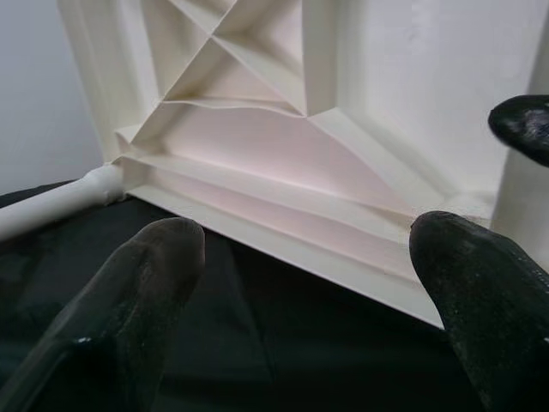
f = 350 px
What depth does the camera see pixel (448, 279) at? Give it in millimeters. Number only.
81

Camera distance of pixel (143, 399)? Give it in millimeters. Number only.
64

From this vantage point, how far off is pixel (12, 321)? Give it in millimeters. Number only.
285

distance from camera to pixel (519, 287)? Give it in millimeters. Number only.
62

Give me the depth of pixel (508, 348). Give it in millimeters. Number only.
62

